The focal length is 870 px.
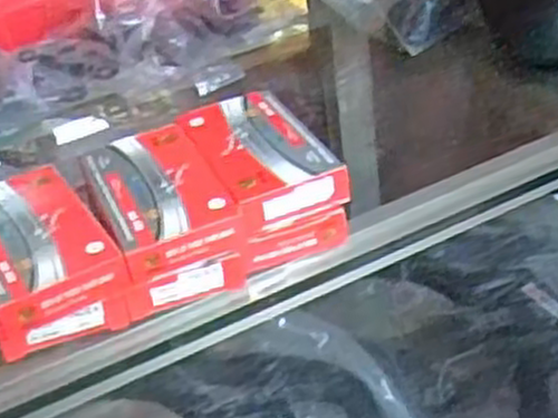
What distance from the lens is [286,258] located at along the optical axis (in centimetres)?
42.4

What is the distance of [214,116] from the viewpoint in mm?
472

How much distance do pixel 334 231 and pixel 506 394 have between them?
0.345m

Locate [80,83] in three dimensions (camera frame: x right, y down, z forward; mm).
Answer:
(-132, -84, 592)

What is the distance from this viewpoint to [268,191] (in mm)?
409

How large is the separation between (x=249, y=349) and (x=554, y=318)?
265mm

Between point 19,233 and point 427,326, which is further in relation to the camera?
point 427,326

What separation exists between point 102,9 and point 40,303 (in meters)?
0.316

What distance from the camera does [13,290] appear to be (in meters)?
0.372

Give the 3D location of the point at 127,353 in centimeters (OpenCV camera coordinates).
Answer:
(-7.1, 6.9, 41.7)

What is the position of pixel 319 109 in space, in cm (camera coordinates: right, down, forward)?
(3.8, -9.2, 81.0)

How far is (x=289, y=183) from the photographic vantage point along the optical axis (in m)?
0.410

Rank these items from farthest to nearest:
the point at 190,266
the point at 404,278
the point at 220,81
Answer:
the point at 404,278, the point at 220,81, the point at 190,266

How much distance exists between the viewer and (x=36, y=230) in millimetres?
410

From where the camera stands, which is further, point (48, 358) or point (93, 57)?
point (93, 57)

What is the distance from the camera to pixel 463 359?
764mm

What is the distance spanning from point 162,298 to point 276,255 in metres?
0.058

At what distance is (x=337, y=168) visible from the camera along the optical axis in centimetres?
41.4

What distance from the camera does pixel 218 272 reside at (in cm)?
41.0

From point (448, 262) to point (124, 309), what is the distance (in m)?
0.481

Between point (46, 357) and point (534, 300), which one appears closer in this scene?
point (46, 357)

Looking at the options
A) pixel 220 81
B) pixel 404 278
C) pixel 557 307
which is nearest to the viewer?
pixel 220 81

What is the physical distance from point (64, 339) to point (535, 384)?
43.0 centimetres
